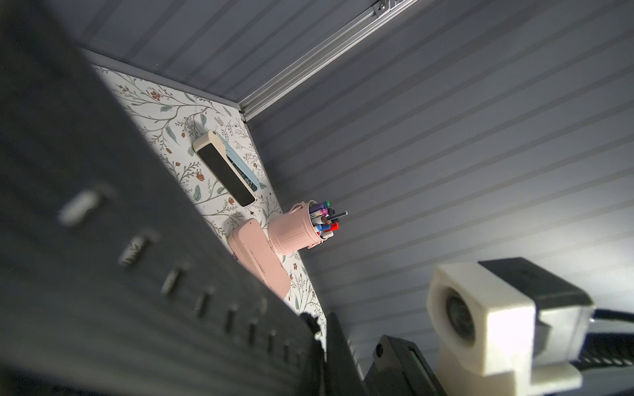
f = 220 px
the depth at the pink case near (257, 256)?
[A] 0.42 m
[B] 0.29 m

A

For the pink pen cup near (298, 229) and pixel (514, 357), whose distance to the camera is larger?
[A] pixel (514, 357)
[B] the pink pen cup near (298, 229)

B

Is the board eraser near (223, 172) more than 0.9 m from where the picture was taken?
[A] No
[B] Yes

A

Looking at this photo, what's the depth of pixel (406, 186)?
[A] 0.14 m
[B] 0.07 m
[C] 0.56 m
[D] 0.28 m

C

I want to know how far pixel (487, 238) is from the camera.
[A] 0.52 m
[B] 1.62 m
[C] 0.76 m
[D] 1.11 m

A

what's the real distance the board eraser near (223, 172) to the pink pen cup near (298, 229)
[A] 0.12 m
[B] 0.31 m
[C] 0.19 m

C

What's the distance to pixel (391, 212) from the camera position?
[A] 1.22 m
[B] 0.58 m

B

